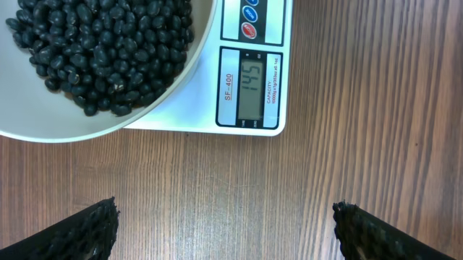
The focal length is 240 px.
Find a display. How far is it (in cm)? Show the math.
Position in the image: (249, 111)
Edge pixels: (249, 119), (252, 60)
Size in pixels = sqrt((252 - 249)**2 + (119 - 60)**2) = 59 px
Physical size ~ 5.1 cm
Depth = focal length * physical size / size in pixels = 240 * 5.1 / 59 = 20.7 cm
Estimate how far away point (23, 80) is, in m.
0.16
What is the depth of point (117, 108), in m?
0.17
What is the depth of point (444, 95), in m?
0.23
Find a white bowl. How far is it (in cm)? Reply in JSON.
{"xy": [42, 118], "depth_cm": 14.6}
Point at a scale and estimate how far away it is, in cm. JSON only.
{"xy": [230, 102], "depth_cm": 19.9}
